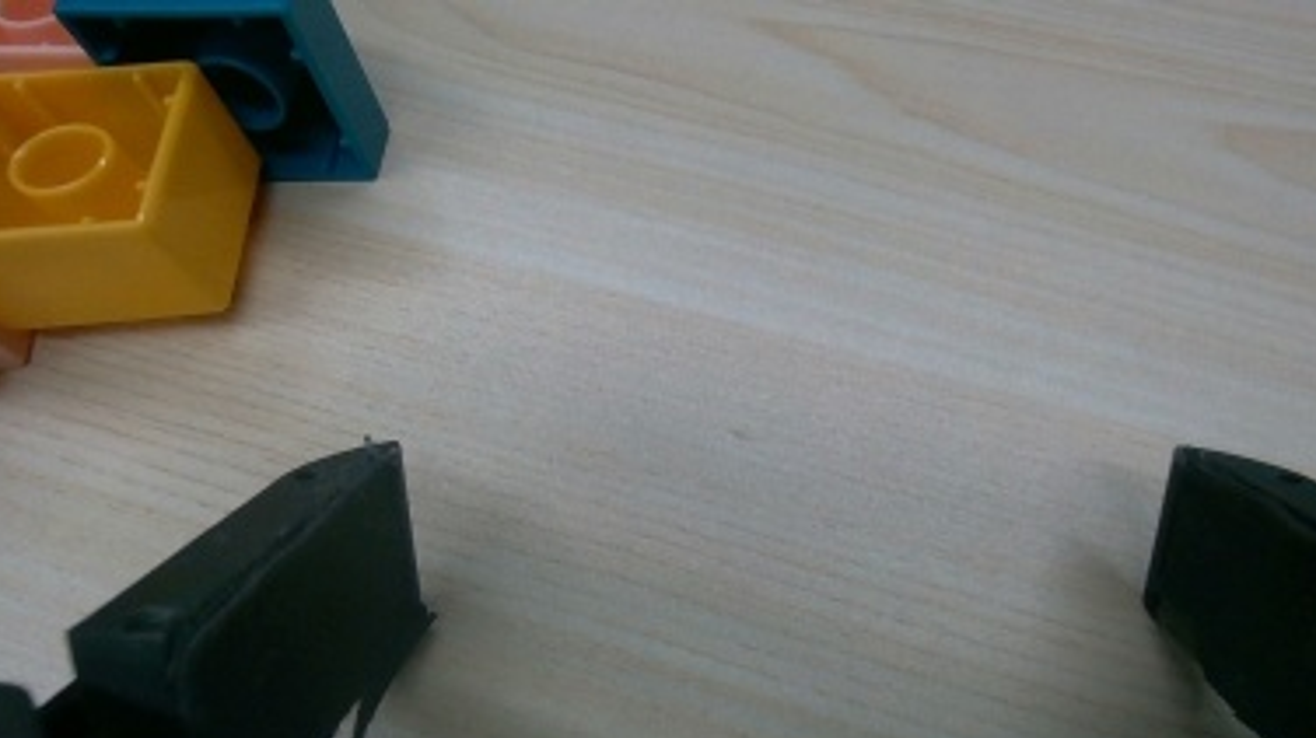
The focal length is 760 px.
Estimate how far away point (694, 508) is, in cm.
10.2
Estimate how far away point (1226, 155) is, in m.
0.132
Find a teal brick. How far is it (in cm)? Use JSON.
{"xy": [260, 82], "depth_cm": 11.7}
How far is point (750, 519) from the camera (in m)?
0.102
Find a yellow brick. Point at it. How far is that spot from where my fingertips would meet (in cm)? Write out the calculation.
Where the fingertips would meet: at (773, 463), depth: about 11.2 cm
Yellow brick: at (106, 197), depth: about 10.1 cm
Ahead = object depth - fingertip depth = 10.1 - 11.2 = -1.1 cm
Right of the fingertips: about -9.0 cm
Down from the fingertips: about -3.6 cm
Total distance = sqrt(ahead^2 + right^2 + down^2) = sqrt((-1.1)^2 + (-9.0)^2 + (-3.6)^2) = 9.8 cm
